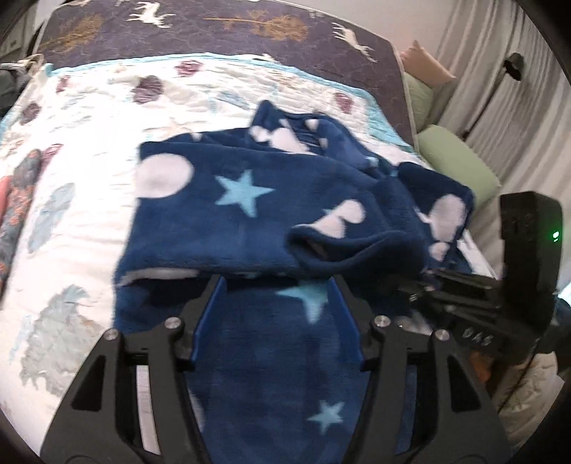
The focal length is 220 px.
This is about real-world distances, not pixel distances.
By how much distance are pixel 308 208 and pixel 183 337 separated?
0.519ft

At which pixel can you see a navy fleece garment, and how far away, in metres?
(249, 214), 0.182 metres

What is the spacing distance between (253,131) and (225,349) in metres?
0.227

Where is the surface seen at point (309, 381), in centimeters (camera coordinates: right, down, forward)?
(2.0, 9.7, 11.1)

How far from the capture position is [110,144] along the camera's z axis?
0.244 meters

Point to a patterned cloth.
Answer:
(17, 200)

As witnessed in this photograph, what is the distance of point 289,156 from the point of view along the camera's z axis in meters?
0.225

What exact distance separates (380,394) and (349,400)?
3.76 inches

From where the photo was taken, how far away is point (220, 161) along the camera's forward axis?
20.5 centimetres

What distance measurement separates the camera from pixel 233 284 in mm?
141

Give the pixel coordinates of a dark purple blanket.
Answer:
(214,32)

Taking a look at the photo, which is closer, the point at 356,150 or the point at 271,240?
the point at 271,240

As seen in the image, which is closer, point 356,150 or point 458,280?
point 458,280

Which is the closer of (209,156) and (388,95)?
(209,156)

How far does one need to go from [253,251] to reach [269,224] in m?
0.033

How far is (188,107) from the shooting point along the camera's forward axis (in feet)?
1.510

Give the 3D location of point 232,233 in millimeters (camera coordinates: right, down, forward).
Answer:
(-33, 6, 164)

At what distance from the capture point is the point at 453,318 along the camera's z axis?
0.100 meters

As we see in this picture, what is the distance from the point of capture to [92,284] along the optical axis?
0.398 feet

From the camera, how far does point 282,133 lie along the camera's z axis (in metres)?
0.256

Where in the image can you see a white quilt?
[89, 118]
